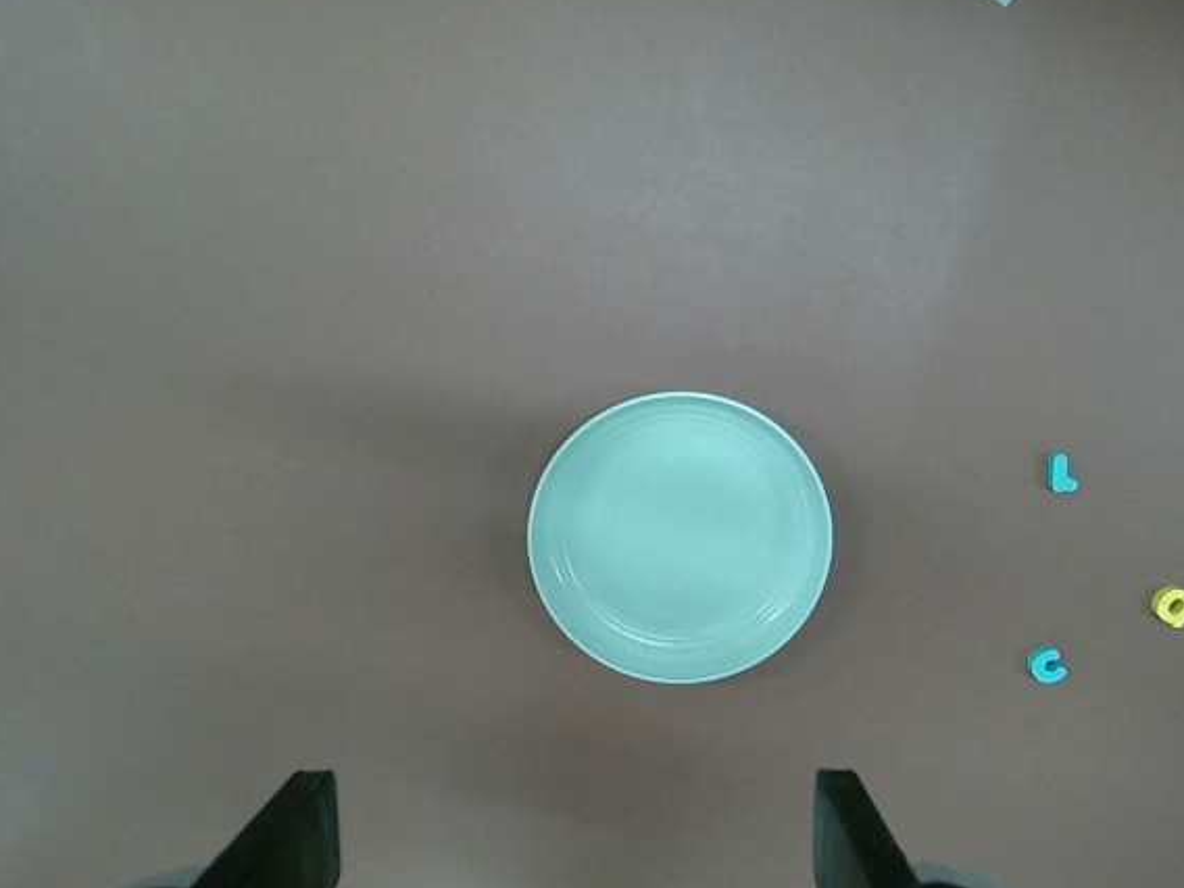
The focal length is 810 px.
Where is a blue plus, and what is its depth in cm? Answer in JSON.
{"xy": [1043, 661], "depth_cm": 55.5}
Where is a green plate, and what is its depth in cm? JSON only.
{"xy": [680, 515], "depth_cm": 54.3}
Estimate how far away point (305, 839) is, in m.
0.136
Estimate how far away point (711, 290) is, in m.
0.513
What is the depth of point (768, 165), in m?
0.496
